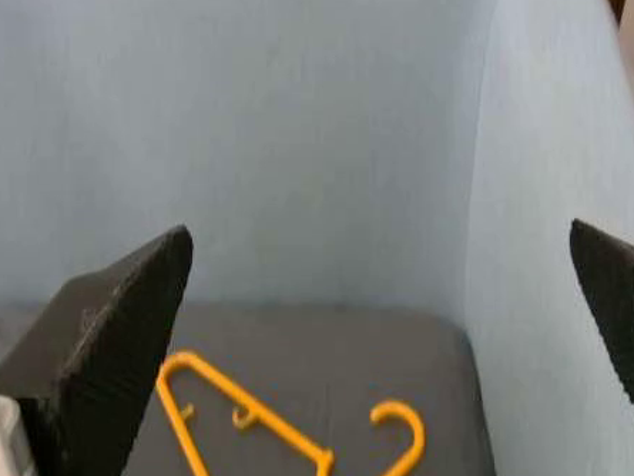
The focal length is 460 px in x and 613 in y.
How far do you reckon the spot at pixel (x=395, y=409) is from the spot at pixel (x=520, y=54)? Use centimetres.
It's about 28.8 cm.
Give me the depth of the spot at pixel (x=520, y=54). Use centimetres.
Its depth is about 41.2 cm.
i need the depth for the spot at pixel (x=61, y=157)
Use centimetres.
The spot at pixel (x=61, y=157) sits about 62.3 cm away.
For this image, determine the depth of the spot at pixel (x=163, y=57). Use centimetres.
Maybe 55.5 cm.
